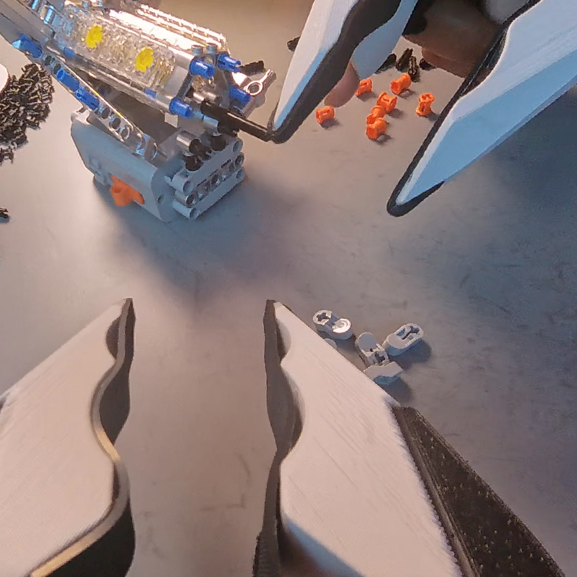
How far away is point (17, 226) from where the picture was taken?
235mm

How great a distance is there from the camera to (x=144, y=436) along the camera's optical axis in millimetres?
168

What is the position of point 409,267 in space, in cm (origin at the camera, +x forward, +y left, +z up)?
(21.7, -4.9, 0.6)

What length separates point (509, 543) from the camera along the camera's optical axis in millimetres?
71

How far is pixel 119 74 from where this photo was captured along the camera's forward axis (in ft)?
0.658

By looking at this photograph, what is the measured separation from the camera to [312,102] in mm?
162

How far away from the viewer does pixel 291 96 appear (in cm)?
15.5

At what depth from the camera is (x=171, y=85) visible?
195mm

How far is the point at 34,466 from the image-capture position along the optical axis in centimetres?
7.0

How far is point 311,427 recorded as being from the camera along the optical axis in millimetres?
88
